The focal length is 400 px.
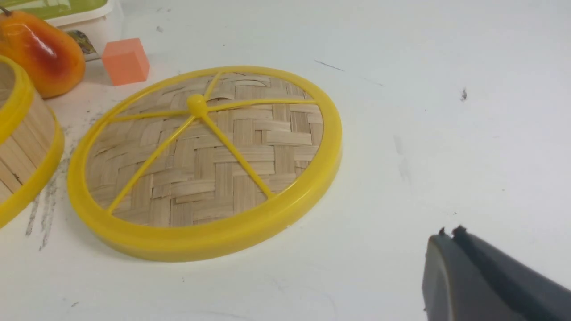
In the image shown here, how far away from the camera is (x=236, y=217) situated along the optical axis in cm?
26.3

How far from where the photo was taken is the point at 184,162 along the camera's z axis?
0.294 m

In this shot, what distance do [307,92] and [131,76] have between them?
0.211 m

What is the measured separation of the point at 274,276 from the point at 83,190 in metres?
0.159

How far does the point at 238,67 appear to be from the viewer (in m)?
0.415

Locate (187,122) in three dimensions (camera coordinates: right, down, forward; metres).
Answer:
(-0.084, -0.036, 0.318)

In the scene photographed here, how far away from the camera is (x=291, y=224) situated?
0.283 metres

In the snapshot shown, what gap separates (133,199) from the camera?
283mm

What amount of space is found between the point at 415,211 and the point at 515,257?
2.58 inches

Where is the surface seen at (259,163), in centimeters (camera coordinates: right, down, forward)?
(-2.4, -0.3, 28.9)

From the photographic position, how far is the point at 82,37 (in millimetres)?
476

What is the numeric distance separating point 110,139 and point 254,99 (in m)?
0.124

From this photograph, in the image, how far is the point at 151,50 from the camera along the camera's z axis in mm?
508

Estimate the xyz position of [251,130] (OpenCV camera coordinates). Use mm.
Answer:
(-33, -29, 311)

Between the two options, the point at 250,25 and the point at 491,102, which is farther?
the point at 250,25

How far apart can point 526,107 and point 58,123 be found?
428 millimetres

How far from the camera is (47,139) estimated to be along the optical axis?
354 millimetres

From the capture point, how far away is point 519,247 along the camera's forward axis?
0.826 ft

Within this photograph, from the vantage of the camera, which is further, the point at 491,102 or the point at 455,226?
the point at 491,102

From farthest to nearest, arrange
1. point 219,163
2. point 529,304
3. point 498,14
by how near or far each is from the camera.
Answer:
point 498,14 > point 219,163 > point 529,304

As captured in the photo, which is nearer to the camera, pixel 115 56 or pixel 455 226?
pixel 455 226

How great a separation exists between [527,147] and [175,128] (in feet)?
0.898

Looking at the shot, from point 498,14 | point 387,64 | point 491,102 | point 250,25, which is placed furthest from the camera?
point 250,25
